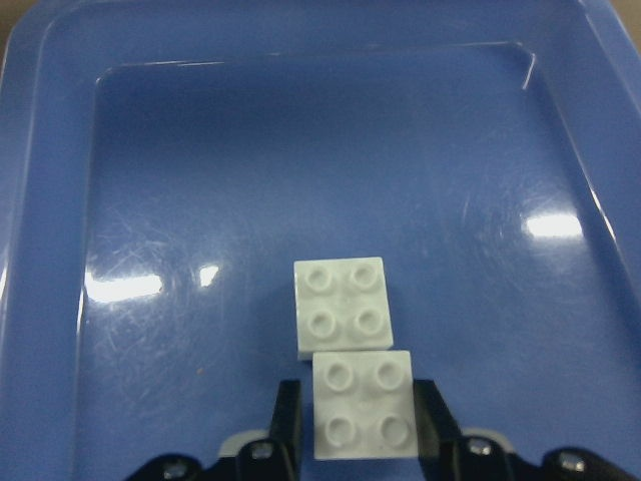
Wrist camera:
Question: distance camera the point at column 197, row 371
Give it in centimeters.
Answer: 16.9cm

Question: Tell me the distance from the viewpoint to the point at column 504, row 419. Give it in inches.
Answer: 6.6in

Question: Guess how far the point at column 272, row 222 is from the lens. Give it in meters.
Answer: 0.195m

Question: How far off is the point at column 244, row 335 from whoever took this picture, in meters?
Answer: 0.176m

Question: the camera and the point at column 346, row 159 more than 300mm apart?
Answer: no

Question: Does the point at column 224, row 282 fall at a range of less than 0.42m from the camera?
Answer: yes

